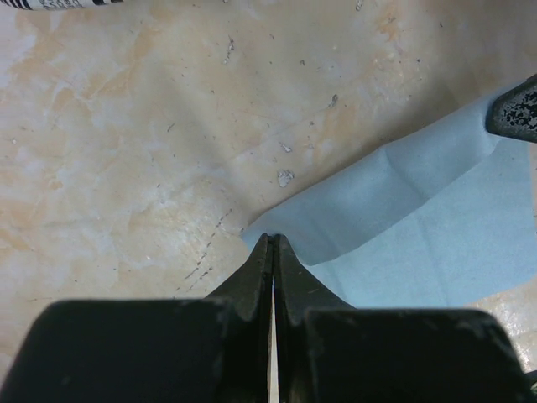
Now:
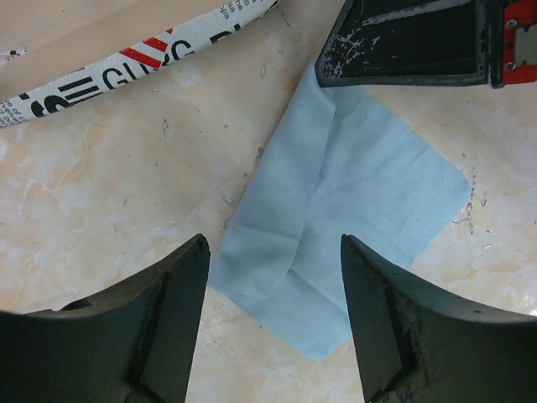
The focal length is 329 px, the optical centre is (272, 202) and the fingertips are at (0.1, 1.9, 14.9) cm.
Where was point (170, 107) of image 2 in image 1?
[241, 25]
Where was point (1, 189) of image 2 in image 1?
[25, 87]
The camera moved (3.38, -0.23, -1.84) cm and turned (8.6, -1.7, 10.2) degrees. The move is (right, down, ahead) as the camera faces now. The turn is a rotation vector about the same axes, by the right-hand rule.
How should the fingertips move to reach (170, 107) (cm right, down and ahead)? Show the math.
In image 1: (241, 25)
Lens distortion: small
Without the rotation = (241, 25) rotated by (-8.6, 1.7, -10.2) degrees = (228, 91)
Parallax in x = 228 − 170 = 58 px
Pixels from centre = 228 − 272 = -44 px
Depth = (focal length × move right − pixels from centre × move ahead) / parallax = (329 × 3.38 − (-44) × (-1.84)) / 58 = (1112.02 − 80.96) / 58 = 1031.06 / 58 = 17.8 cm
Right of the camera = (x − centre x) × depth / focal length = (170 − 272) × 17.8 / 329 = -5.5 cm
Down from the camera = (y − centre y) × depth / focal length = (107 − 202) × 17.8 / 329 = -5.1 cm
From the fingertips = (right, down, depth) − fingertips = (-5.5, -5.1, 17.8) − (0.1, 1.9, 14.9) = (-5.6, -7.0, 2.9) cm
Between the fingers? no
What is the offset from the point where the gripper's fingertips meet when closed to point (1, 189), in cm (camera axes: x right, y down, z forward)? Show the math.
In image 1: (25, 87)
Lens distortion: small
Without the rotation = (25, 87) rotated by (-8.6, 1.7, -10.2) degrees = (36, 183)
Parallax in x = 36 − 1 = 35 px
Pixels from centre = 36 − 272 = -236 px
Depth = (focal length × move right − pixels from centre × move ahead) / parallax = (329 × 3.38 − (-236) × (-1.84)) / 35 = (1112.02 − 434.24) / 35 = 677.78 / 35 = 19.4 cm
Right of the camera ≈ -16.3 cm
Down from the camera ≈ -0.8 cm
From the fingertips = (right, down, depth) − fingertips = (-16.3, -0.8, 19.4) − (0.1, 1.9, 14.9) = (-16.4, -2.7, 4.5) cm
Between the fingers? no
